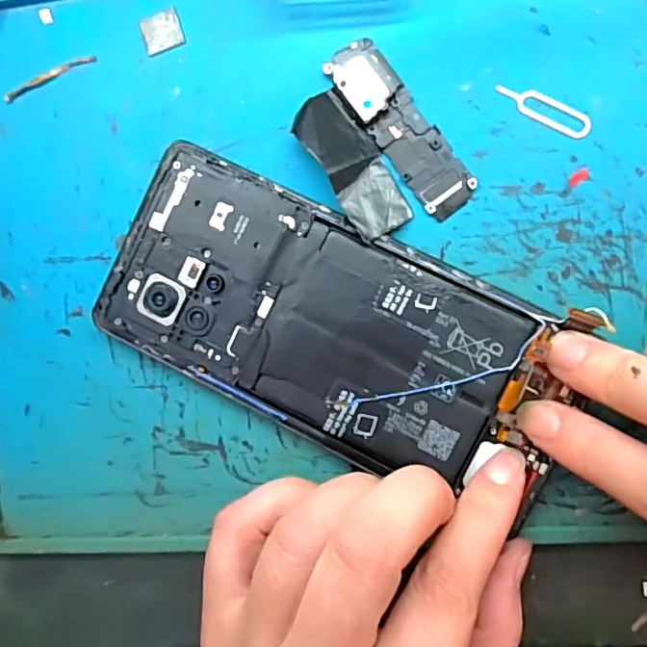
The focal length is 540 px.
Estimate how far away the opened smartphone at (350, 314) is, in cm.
18.4
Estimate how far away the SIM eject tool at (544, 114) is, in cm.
18.1
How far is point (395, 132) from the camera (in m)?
0.174
